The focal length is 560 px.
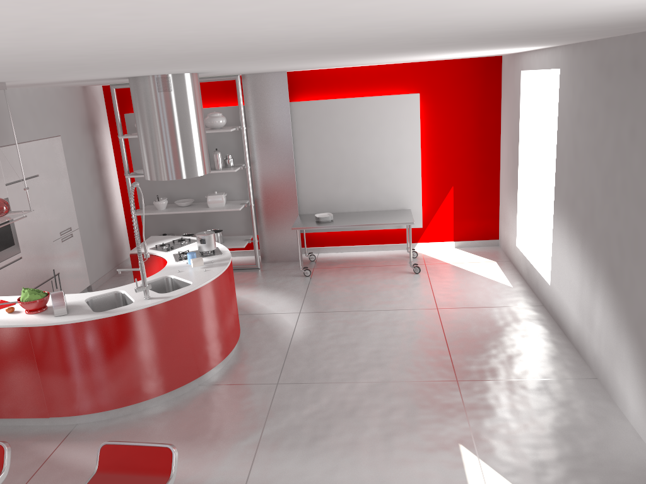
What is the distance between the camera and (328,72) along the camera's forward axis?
756 centimetres

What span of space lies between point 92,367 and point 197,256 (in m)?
1.55

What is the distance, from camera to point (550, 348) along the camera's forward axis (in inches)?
197

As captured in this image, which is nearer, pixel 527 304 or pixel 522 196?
pixel 527 304

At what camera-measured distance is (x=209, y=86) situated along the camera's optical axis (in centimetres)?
775

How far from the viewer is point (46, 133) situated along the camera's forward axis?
6.50 meters

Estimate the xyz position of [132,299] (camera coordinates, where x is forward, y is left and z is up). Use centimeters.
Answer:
(446, 152, -46)

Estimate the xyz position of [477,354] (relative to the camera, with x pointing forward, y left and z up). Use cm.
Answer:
(501, -138, -101)

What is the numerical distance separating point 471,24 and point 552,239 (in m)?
4.00

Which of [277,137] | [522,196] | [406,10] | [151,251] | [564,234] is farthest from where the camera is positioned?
[277,137]

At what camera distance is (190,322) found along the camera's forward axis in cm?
463

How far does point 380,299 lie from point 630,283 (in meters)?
2.99

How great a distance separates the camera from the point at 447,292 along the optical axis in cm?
646

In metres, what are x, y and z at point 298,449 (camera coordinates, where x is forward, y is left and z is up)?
(3.89, 0.17, -1.44)

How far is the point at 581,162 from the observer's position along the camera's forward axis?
4.63m

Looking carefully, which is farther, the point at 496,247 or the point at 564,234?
the point at 496,247

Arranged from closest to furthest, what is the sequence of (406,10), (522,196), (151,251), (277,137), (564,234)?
1. (406,10)
2. (564,234)
3. (151,251)
4. (522,196)
5. (277,137)

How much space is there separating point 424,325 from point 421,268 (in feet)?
5.81

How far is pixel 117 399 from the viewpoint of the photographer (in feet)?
14.3

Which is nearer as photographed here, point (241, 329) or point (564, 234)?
point (564, 234)

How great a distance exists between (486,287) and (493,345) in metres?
1.48

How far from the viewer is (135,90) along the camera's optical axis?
510 centimetres

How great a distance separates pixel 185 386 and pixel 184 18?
13.0 feet
